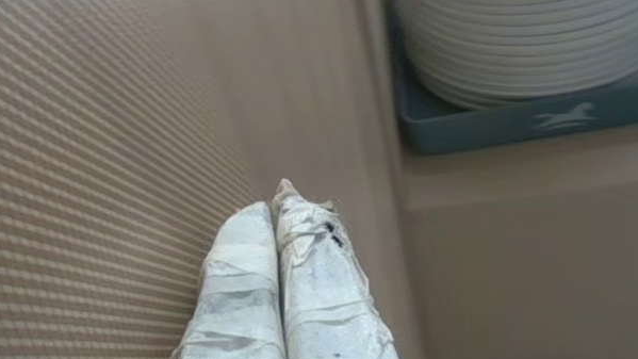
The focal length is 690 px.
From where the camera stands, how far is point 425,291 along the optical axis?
27.39 inches

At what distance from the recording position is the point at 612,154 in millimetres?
610

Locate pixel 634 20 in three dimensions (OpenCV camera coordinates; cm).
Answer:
(23.9, -12.0, 58.3)

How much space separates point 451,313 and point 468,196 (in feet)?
0.542

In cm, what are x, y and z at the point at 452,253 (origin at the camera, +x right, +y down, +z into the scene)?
(12.0, 6.9, 65.3)

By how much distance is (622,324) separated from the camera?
0.730 metres

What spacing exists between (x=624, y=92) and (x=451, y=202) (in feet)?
0.532

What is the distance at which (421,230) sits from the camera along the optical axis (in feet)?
2.074

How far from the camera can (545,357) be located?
783mm

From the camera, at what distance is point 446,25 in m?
0.599

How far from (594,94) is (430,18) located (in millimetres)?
149

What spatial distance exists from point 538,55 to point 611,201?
0.443 feet

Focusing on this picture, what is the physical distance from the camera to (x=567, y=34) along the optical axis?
578 millimetres

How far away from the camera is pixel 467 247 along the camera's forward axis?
0.648 metres

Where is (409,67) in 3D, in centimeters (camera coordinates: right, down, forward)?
(8.1, -10.3, 67.8)

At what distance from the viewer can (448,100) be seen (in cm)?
65.1
